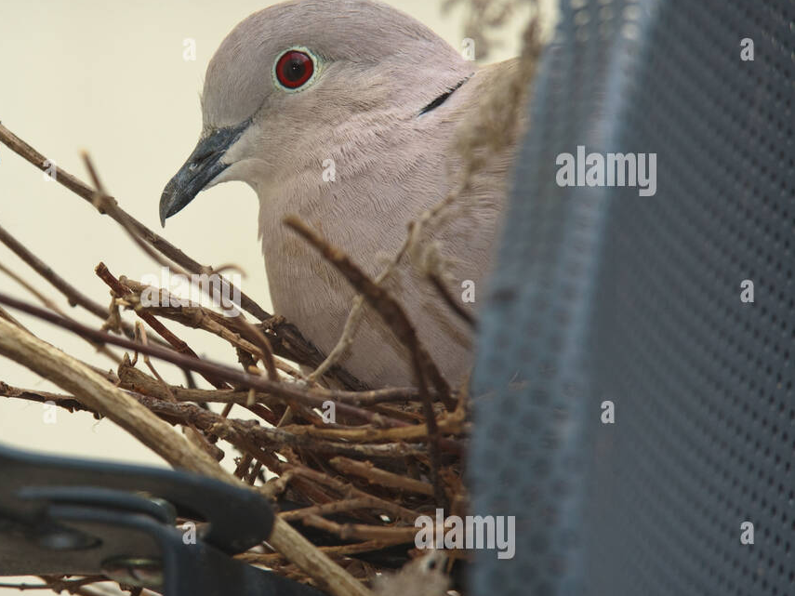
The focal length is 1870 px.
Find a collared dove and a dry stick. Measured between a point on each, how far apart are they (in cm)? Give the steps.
Collared dove: pixel (371, 157), depth ≈ 38.2 cm
Dry stick: pixel (33, 310), depth ≈ 28.8 cm
Offset in the image plane ≈ 6.9 cm
Depth offset = 38.2 - 28.8 = 9.4 cm
Total distance = √(offset in the image plane² + depth offset²) = √(6.9² + 9.4²) = 11.7 cm
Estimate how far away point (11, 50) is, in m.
0.468
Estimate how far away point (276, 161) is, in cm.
40.7
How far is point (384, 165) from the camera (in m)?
0.377
